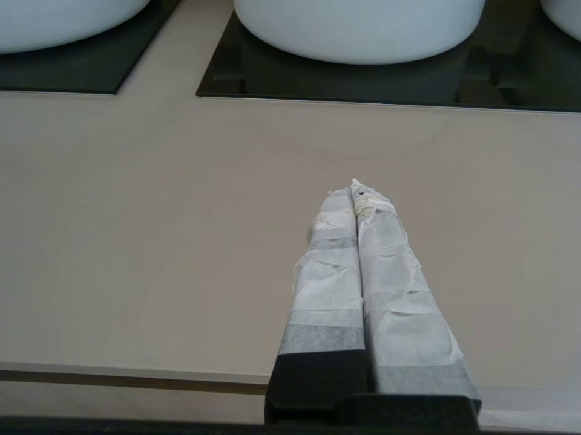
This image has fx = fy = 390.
Euclidean the beige counter at (x=115, y=229)–point (x=448, y=95) ... 32.1 cm
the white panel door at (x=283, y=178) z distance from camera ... Not in the image
distance camera to point (x=421, y=44) ... 39.3 cm
camera range to point (x=114, y=35) ... 48.0 cm
